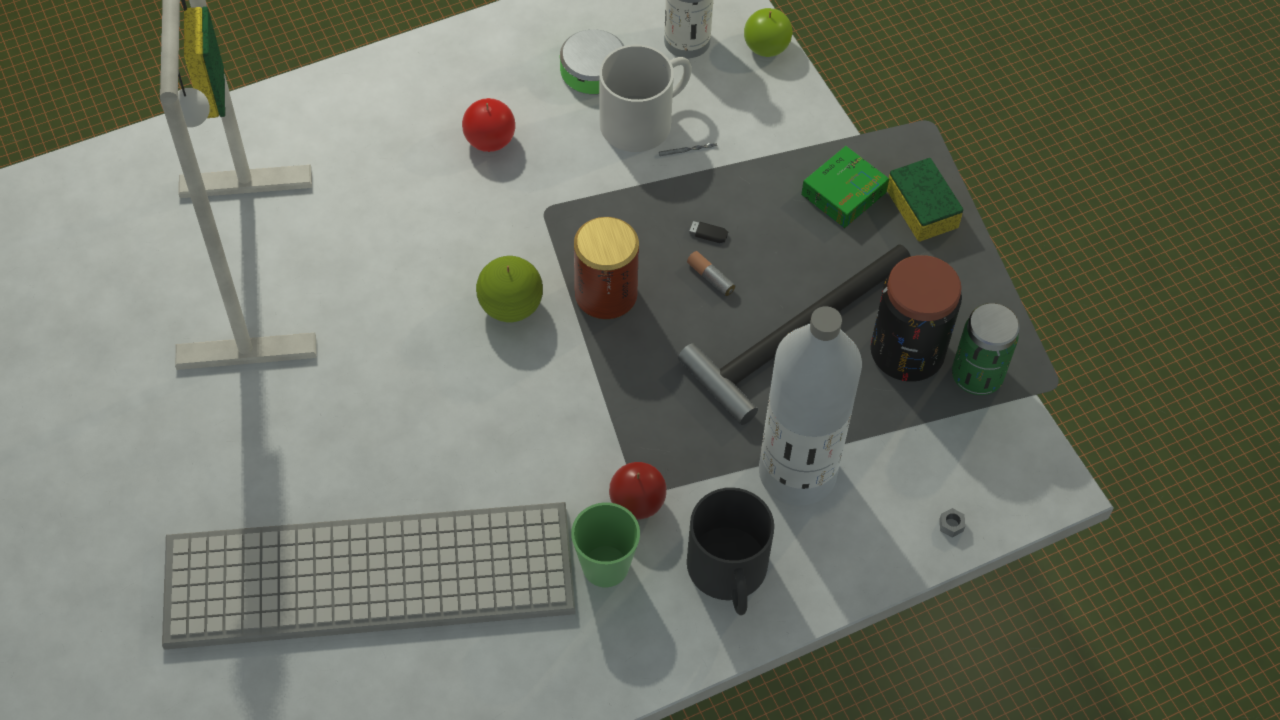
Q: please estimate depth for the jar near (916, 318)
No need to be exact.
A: ~2.0 m
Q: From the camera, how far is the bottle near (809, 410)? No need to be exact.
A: ~1.9 m
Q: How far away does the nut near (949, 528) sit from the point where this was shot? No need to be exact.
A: ~2.0 m
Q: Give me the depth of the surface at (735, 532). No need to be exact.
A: ~2.0 m
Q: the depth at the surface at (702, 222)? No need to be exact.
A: ~2.3 m
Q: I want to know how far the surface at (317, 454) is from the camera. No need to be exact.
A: ~2.1 m
